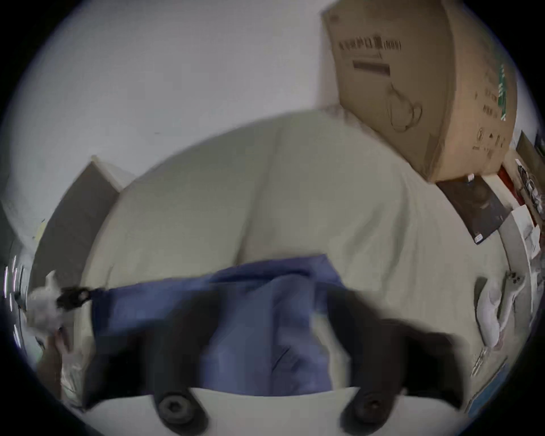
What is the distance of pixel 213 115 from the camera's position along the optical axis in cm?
62.1

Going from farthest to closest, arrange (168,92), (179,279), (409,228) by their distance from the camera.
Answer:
(168,92)
(179,279)
(409,228)

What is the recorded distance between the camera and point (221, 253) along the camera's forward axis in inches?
10.16

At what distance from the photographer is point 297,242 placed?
23.6 centimetres

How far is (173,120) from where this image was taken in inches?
23.47

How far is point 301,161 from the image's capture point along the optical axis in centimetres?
35.6

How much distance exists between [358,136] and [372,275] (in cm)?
37.7

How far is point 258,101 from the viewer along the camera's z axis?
59.5cm

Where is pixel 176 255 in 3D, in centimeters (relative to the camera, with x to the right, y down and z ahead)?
(-19.4, 7.6, 28.4)

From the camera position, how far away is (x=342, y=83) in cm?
45.6

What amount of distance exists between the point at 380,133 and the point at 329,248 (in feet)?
1.302

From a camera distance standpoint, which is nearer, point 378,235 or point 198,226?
point 378,235

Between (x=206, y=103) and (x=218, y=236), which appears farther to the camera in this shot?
(x=206, y=103)

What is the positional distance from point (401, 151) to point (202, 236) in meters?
0.496

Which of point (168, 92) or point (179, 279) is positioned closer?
point (179, 279)

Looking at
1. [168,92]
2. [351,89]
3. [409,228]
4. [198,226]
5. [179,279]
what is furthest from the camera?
[168,92]

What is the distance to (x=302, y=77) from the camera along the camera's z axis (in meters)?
0.511

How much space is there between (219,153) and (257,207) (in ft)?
1.095

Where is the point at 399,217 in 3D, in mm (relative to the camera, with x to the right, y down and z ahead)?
(206, -1, 209)

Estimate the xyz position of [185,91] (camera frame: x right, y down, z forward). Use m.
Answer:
(-0.389, -0.566, 0.500)

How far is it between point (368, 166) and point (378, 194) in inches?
3.33

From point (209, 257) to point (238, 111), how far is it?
2.177 feet

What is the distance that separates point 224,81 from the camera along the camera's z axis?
19.79 inches
